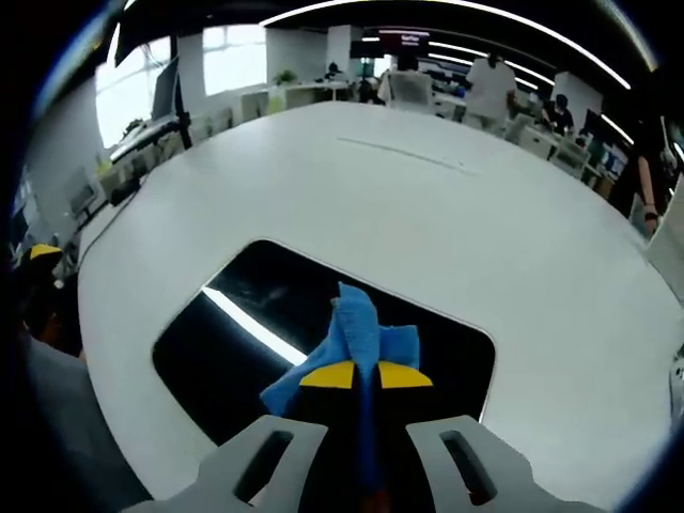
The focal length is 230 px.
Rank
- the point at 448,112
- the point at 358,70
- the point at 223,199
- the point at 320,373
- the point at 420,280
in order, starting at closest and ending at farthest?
the point at 320,373 < the point at 420,280 < the point at 223,199 < the point at 448,112 < the point at 358,70

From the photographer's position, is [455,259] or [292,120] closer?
[455,259]

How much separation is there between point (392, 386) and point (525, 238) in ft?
0.891

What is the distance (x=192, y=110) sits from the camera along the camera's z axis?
2.971 metres

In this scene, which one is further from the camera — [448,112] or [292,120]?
[448,112]

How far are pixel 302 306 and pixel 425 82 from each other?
200.4 centimetres

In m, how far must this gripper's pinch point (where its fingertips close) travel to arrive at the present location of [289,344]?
0.056

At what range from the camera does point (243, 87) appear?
3.539 metres

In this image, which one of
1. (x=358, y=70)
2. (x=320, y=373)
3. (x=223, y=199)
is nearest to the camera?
(x=320, y=373)

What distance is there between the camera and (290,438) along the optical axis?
54 mm

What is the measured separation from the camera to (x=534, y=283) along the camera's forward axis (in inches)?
7.28

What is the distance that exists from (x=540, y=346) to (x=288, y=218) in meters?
0.283

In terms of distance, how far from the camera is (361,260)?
199mm

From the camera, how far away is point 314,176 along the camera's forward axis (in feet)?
1.009

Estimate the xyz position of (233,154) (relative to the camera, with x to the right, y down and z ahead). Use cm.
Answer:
(-26.3, -23.3, 39.8)

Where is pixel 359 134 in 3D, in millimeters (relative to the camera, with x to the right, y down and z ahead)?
(12, -301, 472)

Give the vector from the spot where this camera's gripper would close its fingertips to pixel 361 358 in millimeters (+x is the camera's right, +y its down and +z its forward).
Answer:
(-8, -6, -19)

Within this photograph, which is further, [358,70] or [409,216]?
[358,70]

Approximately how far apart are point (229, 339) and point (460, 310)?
6.97 inches

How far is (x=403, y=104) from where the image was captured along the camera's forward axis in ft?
5.478

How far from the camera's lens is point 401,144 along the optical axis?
42.9 cm

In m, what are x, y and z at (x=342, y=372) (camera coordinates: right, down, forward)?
(-0.006, 0.051, 0.096)

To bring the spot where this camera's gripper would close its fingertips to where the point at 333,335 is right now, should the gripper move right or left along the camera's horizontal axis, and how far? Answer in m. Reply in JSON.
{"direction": "left", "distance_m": 0.023}

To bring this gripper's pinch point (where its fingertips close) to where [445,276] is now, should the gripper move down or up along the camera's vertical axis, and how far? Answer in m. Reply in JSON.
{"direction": "up", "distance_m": 0.042}

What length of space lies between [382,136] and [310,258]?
0.415 m

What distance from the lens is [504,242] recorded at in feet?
0.745

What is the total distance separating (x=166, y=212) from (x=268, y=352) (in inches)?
11.82
